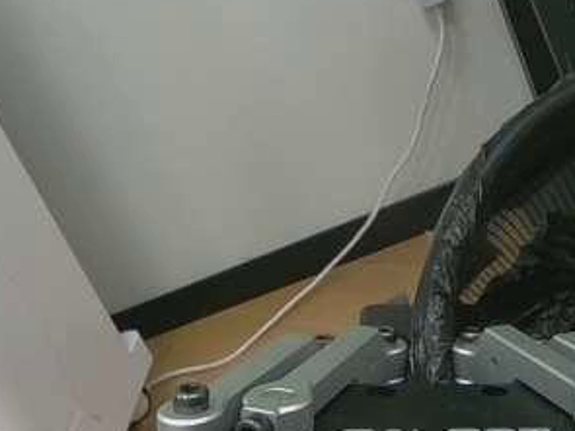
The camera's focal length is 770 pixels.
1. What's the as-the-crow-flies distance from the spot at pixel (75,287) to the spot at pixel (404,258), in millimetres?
I get 453 millimetres.
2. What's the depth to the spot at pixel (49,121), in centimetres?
Maybe 114.5 centimetres.
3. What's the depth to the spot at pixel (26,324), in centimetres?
The depth is 79.7 centimetres.
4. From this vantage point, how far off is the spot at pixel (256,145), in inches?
The depth is 44.6 inches.
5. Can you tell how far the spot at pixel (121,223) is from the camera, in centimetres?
Roughly 120.0 centimetres from the viewpoint.
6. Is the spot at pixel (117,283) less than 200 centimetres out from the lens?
yep
